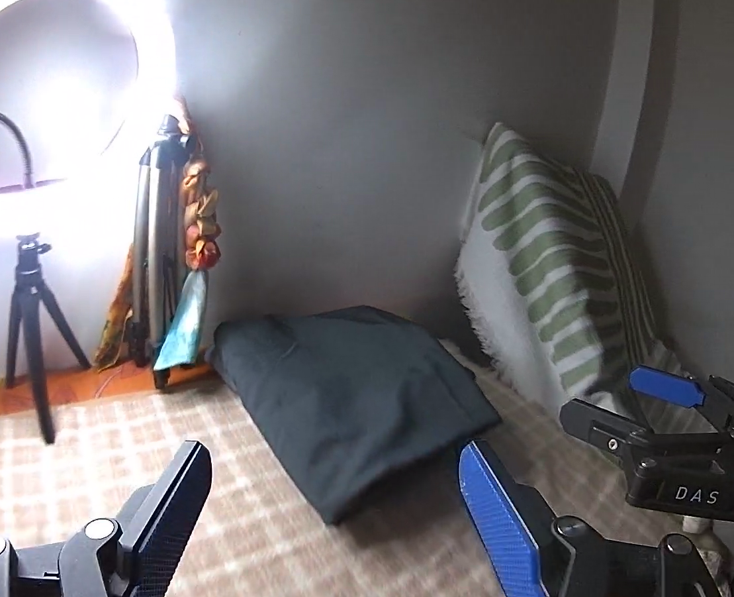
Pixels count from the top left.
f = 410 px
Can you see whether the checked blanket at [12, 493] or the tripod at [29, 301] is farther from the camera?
Probably the tripod.

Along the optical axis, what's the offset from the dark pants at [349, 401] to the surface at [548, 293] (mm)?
204 mm behind.

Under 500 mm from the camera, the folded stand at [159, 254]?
yes

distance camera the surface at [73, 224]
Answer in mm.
Roughly 347 mm.

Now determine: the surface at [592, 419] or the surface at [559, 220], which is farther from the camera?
Looks like the surface at [559, 220].

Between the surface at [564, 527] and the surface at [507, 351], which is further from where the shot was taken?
I think the surface at [507, 351].

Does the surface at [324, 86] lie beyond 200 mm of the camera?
yes

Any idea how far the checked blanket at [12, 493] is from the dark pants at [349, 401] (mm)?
Estimated: 341 mm.

